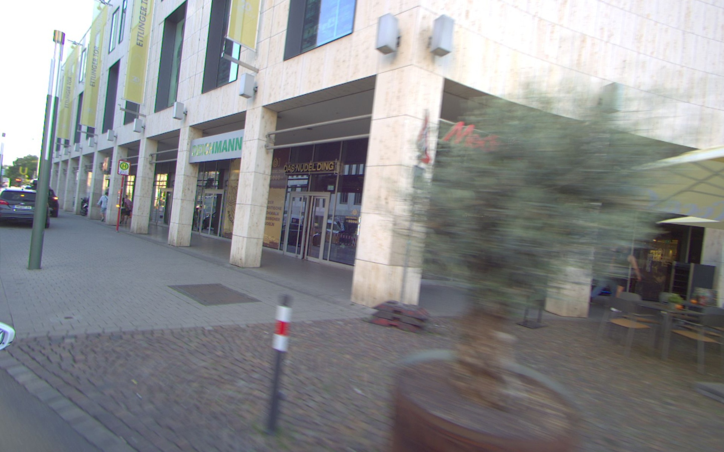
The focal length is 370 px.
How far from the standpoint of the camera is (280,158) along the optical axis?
15.1 m

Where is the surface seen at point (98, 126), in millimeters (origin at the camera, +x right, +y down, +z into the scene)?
(-17219, -6848, 24155)

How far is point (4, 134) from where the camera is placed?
21147 millimetres

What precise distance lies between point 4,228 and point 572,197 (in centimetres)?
1926

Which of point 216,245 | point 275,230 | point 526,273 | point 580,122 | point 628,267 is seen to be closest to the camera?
point 628,267

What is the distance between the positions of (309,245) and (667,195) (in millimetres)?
12841

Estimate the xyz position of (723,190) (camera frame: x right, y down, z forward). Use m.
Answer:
(4.28, -0.52, 4.43)

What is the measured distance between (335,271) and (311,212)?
2.89 meters

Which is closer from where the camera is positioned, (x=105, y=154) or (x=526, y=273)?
(x=526, y=273)

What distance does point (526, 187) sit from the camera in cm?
166

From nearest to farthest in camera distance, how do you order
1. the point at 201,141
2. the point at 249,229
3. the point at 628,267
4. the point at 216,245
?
the point at 628,267 < the point at 249,229 < the point at 201,141 < the point at 216,245

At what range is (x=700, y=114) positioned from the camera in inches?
56.0

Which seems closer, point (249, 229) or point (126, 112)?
point (249, 229)

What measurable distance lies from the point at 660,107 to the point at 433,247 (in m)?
1.09

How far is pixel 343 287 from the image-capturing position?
8682mm

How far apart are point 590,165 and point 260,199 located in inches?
371

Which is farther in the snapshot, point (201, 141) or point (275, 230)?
point (275, 230)

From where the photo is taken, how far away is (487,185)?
1.90m

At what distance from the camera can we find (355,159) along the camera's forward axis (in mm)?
15573

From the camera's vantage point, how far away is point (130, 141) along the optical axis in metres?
18.7

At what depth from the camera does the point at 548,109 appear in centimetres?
146

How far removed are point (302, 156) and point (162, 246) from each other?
259 inches

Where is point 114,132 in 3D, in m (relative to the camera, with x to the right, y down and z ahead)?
(-13.91, -5.57, 20.82)
